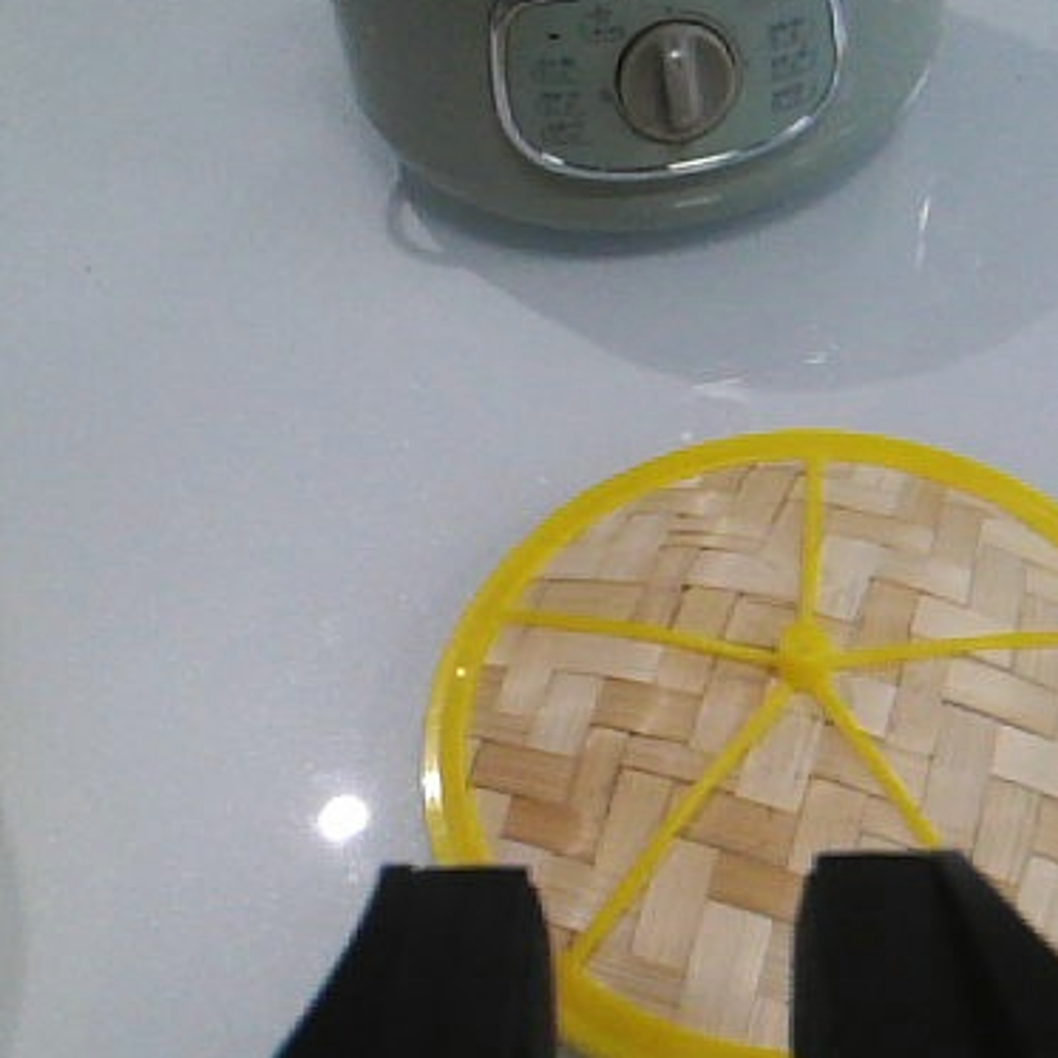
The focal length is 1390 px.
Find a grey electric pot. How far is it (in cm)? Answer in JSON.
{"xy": [645, 63], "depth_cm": 46.6}
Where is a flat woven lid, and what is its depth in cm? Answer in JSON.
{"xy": [829, 747], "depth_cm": 37.2}
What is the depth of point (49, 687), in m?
0.446
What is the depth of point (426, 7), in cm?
47.7
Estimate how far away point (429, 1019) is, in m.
0.091
